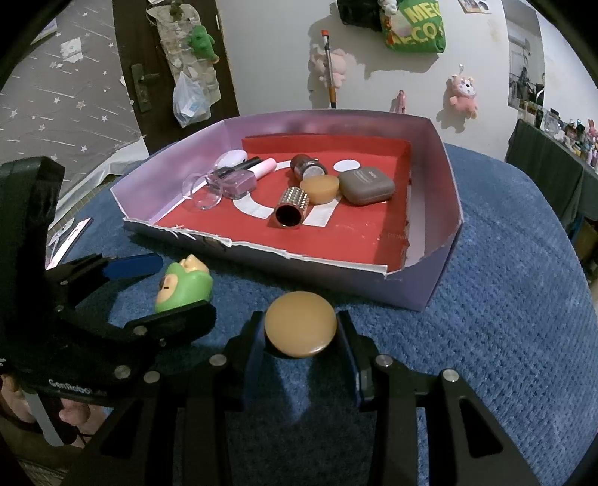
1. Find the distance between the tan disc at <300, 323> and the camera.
112 millimetres
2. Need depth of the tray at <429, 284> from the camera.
103 millimetres
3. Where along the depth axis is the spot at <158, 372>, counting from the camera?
65 millimetres
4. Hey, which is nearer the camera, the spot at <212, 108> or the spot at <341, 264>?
The spot at <341, 264>
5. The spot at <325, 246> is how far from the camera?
169 millimetres
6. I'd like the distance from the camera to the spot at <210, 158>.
323 millimetres
